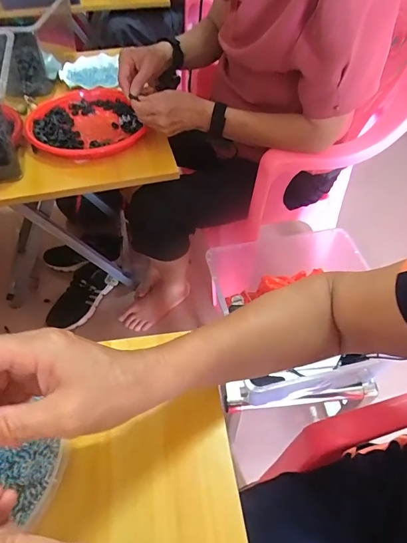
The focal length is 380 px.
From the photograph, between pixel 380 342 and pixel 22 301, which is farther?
pixel 22 301

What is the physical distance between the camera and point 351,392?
71.2 centimetres

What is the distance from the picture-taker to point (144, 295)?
1.03m

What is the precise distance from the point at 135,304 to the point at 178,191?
442mm

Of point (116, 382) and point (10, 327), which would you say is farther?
point (10, 327)

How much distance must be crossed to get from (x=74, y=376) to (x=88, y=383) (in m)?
0.01

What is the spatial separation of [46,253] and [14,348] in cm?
98.6

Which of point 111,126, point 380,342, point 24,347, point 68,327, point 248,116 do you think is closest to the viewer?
point 24,347

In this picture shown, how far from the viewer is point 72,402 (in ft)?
0.75

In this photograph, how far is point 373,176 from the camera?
147.6 cm

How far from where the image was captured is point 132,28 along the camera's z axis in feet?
4.38

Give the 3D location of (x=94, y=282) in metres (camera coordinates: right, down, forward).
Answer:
(-0.317, 0.032, 1.096)

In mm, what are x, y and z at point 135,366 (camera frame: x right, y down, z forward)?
(-46, 65, 258)

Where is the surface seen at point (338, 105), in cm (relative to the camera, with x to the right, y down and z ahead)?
(21.6, -26.6, 60.3)

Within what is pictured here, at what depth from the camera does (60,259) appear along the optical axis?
1.13 metres

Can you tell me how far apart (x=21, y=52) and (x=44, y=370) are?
2.938ft

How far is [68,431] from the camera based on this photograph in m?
0.23

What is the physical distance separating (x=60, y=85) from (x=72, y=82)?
0.04m

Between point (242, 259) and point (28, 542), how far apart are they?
620 mm

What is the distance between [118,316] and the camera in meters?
1.07

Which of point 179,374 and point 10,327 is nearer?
point 179,374

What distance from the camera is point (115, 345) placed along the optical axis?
1.324 feet

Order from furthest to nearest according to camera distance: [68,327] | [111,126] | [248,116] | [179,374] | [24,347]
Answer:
[68,327]
[111,126]
[248,116]
[179,374]
[24,347]
